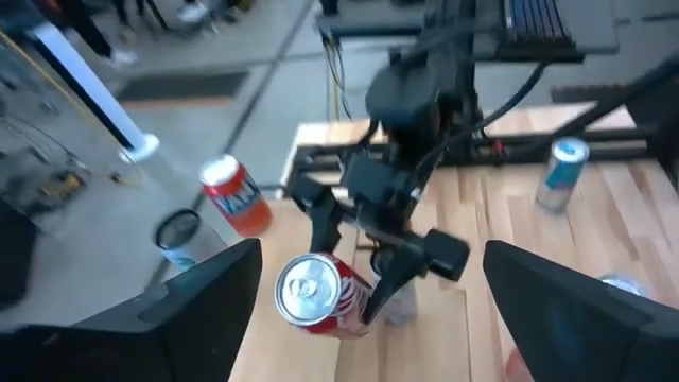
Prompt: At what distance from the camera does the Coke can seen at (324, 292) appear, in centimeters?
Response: 25.3cm

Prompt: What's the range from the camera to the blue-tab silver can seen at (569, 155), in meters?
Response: 0.531m

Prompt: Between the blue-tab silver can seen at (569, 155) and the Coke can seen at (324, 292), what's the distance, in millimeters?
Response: 479mm

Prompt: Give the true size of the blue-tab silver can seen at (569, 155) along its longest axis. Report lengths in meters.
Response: 0.135m

